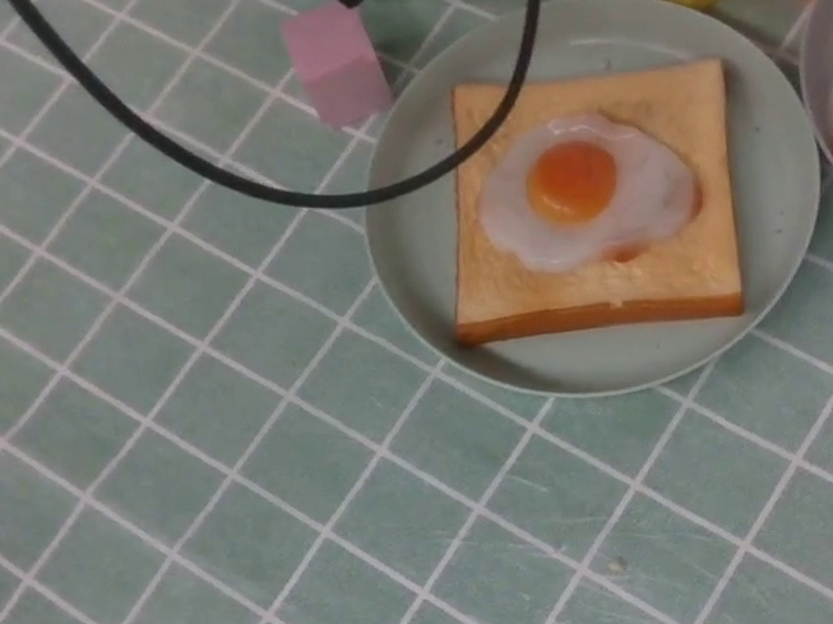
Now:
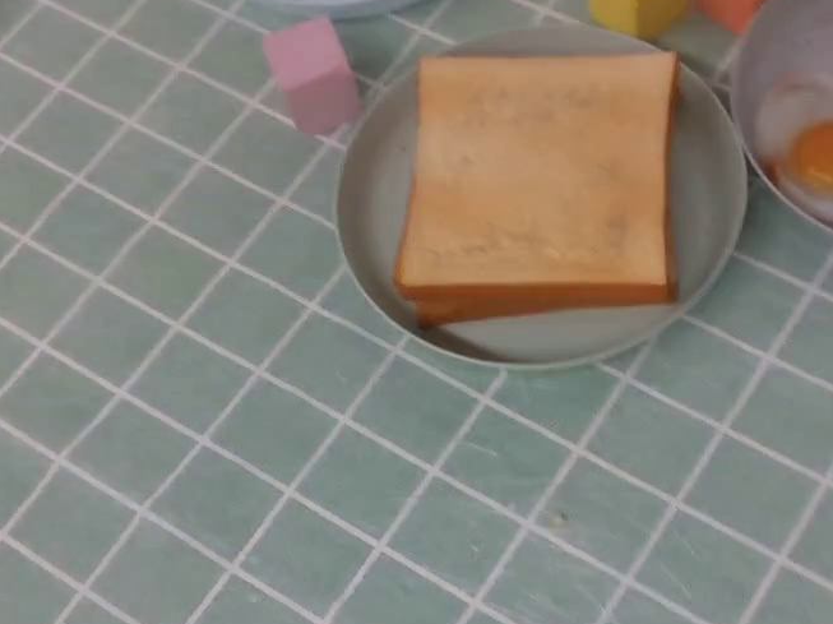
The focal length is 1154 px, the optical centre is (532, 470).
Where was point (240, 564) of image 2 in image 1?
[276, 613]
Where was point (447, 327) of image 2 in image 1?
[489, 346]
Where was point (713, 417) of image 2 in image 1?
[785, 448]
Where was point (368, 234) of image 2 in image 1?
[403, 240]
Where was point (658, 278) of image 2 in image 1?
[723, 292]
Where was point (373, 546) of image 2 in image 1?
[416, 593]
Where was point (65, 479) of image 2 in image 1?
[92, 518]
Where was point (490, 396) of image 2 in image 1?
[538, 423]
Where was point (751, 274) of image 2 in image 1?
[827, 280]
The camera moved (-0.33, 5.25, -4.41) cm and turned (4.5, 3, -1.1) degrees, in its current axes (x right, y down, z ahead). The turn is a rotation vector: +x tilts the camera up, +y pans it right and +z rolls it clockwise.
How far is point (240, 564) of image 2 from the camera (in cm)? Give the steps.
Same point in image 1: (276, 613)
Lens distortion: small
Without the rotation = (276, 613) rotated by (-4.5, -3, 1.1) degrees = (204, 703)
Shift in y = 703 - 564 = 139 px
Pixels from centre = 703 - 470 = 233 px
Depth = (focal length × move down - pixels from centre × move ahead) / shift = (1154 × 5.25 - 233 × (-4.41)) / 139 = (6058.5 - (-1027.53)) / 139 = 7086.03 / 139 = 51.0 cm
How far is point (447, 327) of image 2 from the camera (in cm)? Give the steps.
Same point in image 1: (489, 346)
Lens distortion: small
Without the rotation = (489, 346) rotated by (-4.5, -3, 1.1) degrees = (430, 435)
Shift in y = 435 - 327 = 108 px
Pixels from centre = 435 - 470 = -35 px
Depth = (focal length × move down - pixels from centre × move ahead) / shift = (1154 × 5.25 - (-35) × (-4.41)) / 108 = (6058.5 - 154.35) / 108 = 5904.15 / 108 = 54.7 cm
